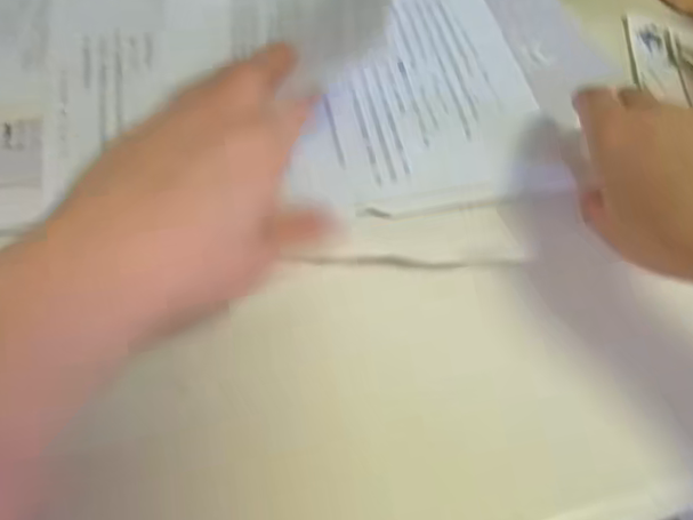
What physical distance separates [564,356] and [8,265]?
23.4 centimetres

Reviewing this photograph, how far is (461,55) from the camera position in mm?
385

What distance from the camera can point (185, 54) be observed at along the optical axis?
372 mm

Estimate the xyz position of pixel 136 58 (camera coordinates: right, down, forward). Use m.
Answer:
(-0.108, -0.106, 0.371)

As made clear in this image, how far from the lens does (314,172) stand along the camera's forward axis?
1.102ft

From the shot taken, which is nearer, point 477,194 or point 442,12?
point 477,194

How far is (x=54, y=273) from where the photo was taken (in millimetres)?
212

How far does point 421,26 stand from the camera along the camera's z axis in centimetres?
39.5

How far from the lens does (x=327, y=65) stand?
37.3cm

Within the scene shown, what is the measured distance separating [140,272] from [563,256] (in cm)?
19.7

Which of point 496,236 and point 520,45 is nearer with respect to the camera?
point 496,236

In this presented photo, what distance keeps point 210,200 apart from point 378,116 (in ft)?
0.466

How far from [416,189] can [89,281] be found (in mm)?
168

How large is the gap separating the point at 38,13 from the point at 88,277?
24.2 centimetres

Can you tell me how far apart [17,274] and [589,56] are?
1.116ft

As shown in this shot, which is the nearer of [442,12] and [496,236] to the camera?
[496,236]

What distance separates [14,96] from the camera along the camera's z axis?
1.171ft

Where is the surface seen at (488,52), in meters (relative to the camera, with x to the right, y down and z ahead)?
(0.082, -0.120, 0.388)

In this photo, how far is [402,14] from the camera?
39.9 cm

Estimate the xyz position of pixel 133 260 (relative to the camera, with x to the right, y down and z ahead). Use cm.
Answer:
(-6.4, -0.1, 22.3)

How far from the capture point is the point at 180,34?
1.245ft
